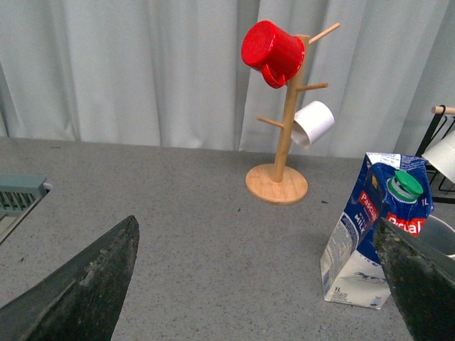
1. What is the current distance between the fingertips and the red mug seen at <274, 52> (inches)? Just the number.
14
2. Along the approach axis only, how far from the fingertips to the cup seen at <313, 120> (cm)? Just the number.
41
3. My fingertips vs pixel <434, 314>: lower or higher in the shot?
higher
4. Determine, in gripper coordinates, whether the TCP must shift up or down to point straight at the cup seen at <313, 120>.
down
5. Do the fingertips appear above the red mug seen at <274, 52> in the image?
no
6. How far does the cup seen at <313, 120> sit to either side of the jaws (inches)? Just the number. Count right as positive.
+6
